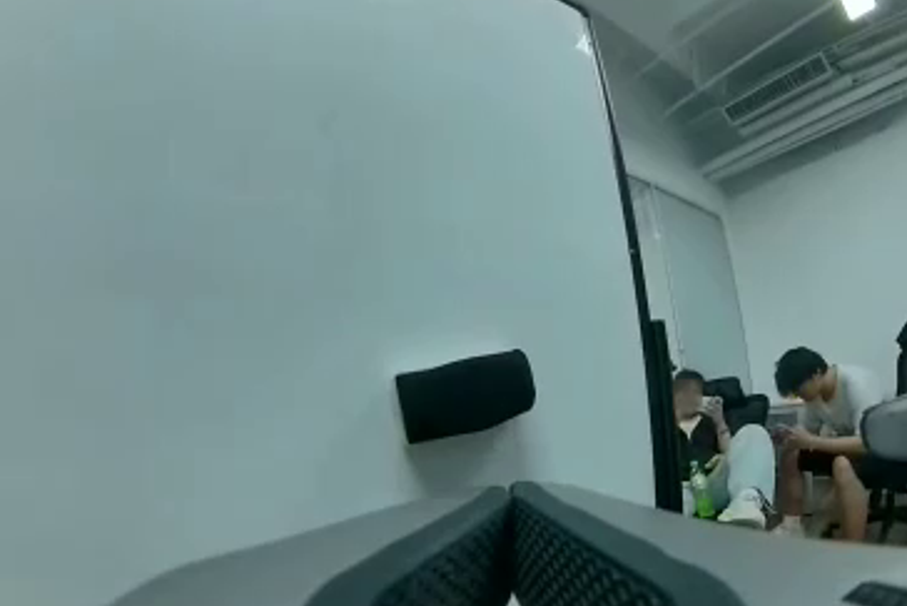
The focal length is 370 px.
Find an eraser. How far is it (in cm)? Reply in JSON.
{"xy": [464, 395], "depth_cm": 27.0}
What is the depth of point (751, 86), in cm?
276.3
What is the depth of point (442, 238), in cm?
32.8
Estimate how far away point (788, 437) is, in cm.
146.8
